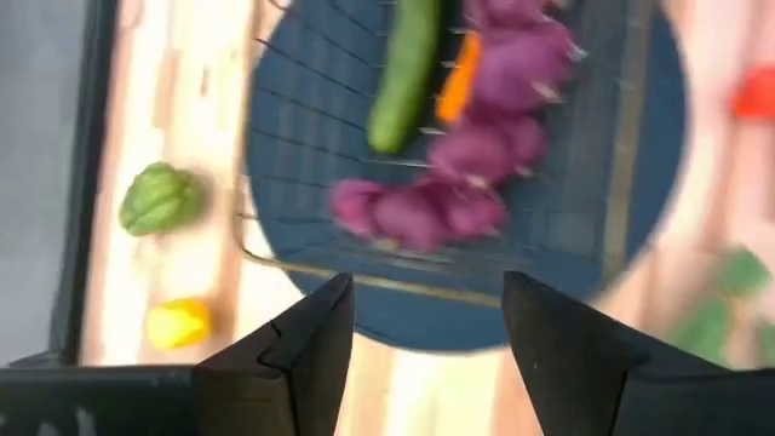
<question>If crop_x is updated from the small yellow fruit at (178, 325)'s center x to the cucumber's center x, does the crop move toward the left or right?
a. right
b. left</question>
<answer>a</answer>
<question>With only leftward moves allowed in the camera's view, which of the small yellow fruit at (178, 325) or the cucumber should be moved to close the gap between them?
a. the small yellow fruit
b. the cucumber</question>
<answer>b</answer>
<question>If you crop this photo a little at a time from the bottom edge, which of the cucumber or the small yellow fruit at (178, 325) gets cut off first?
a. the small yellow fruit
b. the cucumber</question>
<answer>a</answer>
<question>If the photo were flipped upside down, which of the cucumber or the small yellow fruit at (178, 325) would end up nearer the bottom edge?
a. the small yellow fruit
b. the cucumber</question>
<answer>b</answer>
